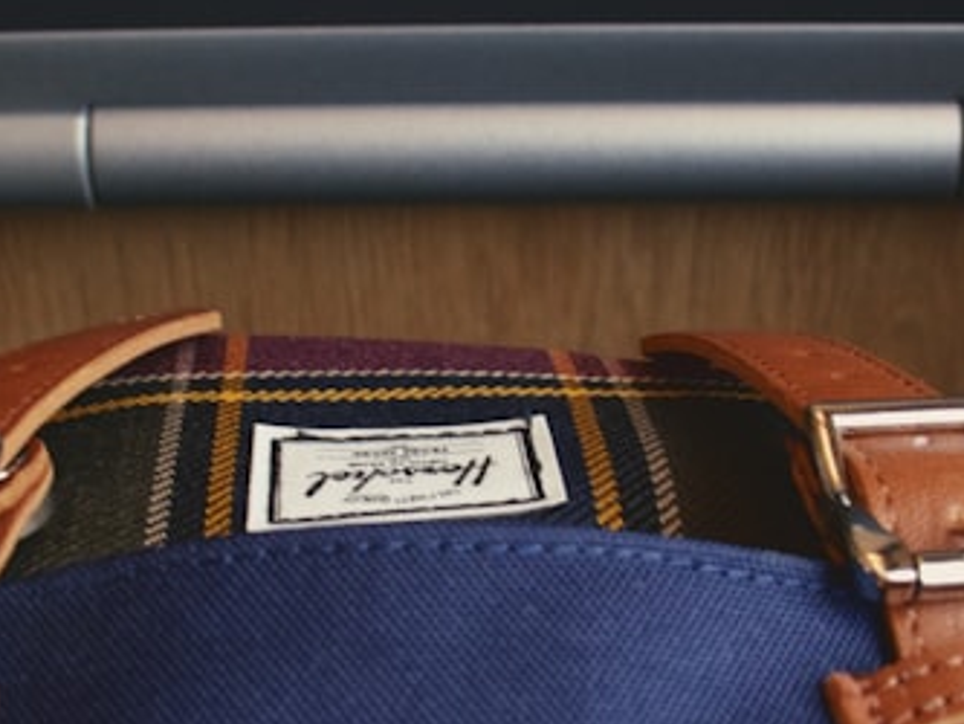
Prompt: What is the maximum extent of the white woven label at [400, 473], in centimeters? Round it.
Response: ~5 cm

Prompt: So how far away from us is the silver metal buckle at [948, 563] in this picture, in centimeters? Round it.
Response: ~37 cm

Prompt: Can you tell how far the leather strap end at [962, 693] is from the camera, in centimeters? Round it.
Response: ~36 cm

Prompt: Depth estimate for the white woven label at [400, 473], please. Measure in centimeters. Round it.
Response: ~41 cm

